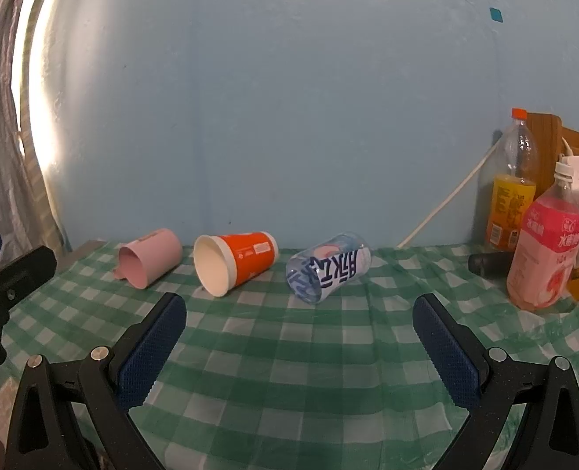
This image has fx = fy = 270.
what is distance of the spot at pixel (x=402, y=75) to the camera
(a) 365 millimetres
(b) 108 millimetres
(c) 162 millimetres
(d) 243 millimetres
a

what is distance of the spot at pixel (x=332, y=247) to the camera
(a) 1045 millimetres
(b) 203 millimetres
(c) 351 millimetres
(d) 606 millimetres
c

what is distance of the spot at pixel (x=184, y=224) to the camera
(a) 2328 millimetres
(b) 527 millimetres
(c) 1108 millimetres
b

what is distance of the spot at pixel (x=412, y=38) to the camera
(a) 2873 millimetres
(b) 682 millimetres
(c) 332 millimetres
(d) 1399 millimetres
c

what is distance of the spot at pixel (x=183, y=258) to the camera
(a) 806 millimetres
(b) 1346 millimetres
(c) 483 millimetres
c

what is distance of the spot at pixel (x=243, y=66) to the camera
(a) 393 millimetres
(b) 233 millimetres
a

